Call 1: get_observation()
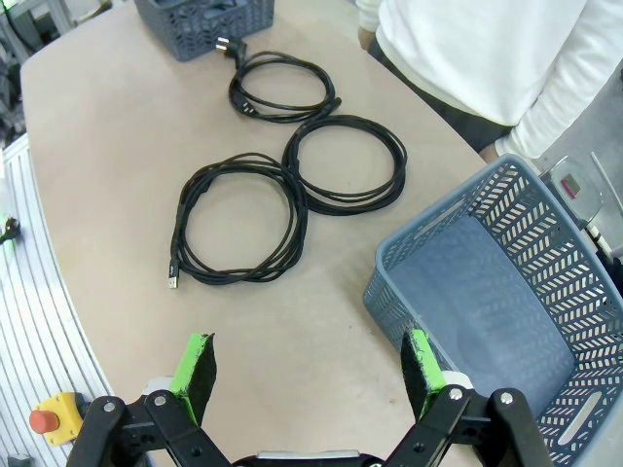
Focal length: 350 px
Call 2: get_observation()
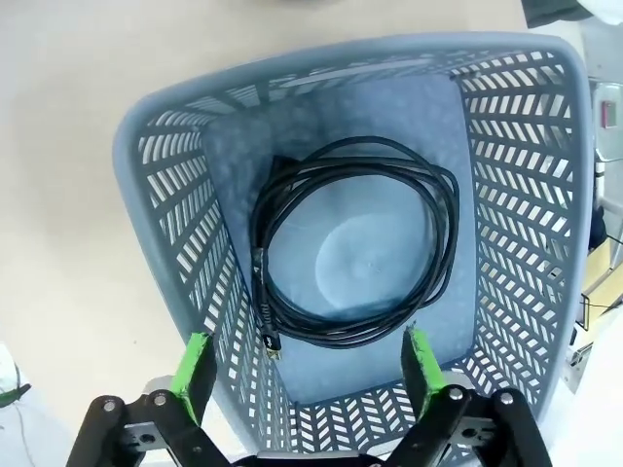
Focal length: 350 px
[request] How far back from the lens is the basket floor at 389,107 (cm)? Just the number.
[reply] 24
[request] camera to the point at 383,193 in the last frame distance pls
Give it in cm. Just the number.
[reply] 26
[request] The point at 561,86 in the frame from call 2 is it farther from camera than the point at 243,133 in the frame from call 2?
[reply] No
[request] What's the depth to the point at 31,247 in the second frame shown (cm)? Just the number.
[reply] 24
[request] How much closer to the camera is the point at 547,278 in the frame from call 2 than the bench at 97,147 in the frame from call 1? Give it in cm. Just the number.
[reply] 27
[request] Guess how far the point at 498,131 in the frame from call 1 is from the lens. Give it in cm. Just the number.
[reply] 53
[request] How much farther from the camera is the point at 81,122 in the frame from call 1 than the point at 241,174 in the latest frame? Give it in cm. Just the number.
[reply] 24
